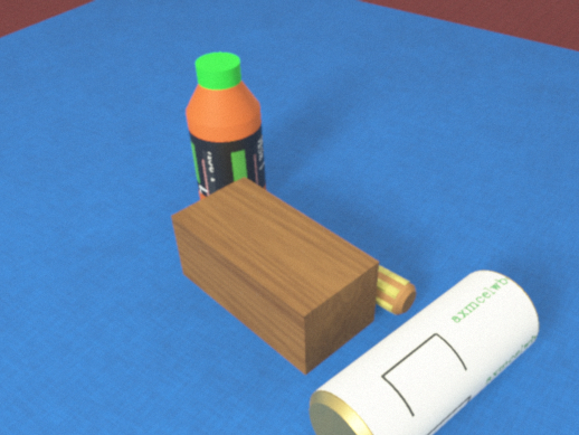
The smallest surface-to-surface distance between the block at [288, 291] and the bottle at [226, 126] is 0.9 inches.
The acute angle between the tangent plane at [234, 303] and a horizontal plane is 90 deg.
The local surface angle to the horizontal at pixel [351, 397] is 5 deg.
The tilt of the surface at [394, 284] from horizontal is 9 deg.
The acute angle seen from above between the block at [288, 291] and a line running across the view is 47 deg.
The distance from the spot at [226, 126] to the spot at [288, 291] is 5.6 inches.
